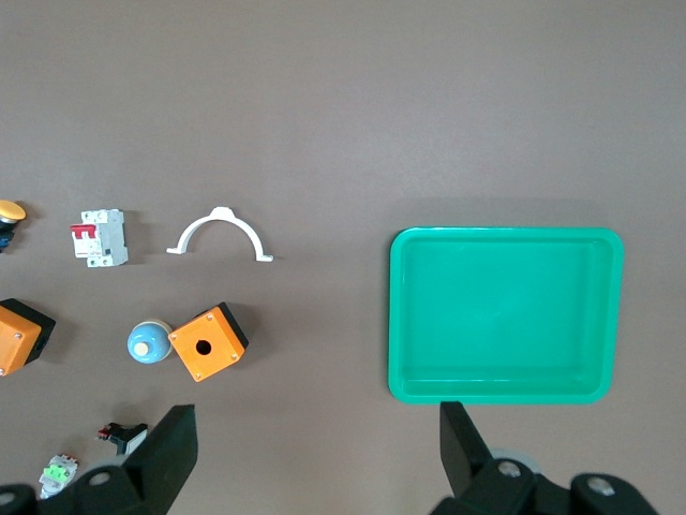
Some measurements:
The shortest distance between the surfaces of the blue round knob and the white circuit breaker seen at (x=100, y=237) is 9.1 cm.
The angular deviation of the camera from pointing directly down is 8°.
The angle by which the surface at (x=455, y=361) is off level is 0°.
